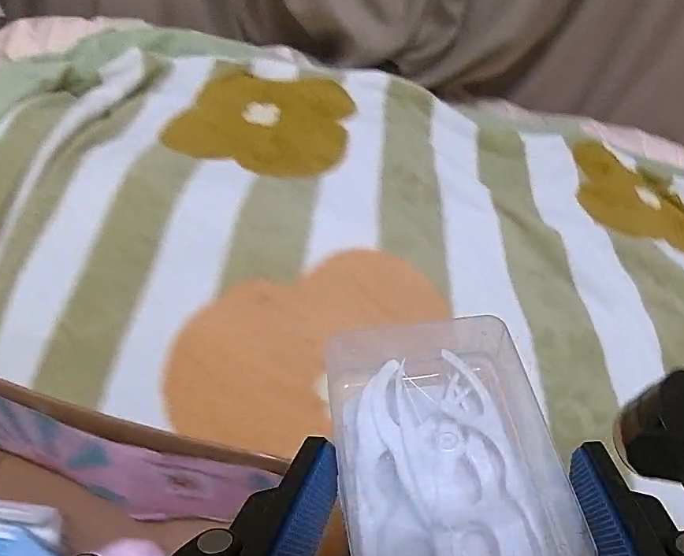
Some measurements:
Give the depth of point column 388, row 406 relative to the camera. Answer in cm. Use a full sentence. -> The depth of point column 388, row 406 is 11.8 cm.
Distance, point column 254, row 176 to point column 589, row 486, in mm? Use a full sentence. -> The distance separating point column 254, row 176 and point column 589, row 486 is roughly 478 mm.
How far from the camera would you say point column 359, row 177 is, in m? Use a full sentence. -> The distance between the lens and point column 359, row 177 is 0.545 m.
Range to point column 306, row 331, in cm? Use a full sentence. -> In this image, the depth of point column 306, row 331 is roughly 37.9 cm.
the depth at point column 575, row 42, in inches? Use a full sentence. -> The estimated depth of point column 575, row 42 from the camera is 30.5 in.
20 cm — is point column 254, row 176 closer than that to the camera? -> No.
